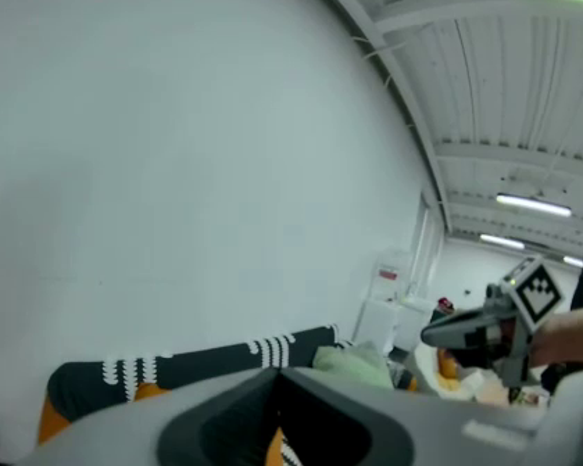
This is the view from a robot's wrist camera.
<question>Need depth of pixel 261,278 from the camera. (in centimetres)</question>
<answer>Close to 100.6 centimetres.</answer>
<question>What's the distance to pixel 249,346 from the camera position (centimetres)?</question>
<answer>97.4 centimetres.</answer>
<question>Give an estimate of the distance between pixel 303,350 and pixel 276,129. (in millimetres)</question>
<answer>1301 millimetres</answer>
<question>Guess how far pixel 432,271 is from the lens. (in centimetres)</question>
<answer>Roughly 530.2 centimetres.</answer>
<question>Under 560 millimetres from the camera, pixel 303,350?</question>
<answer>No</answer>
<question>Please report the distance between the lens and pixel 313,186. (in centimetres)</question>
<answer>Somewhere near 119.1 centimetres.</answer>
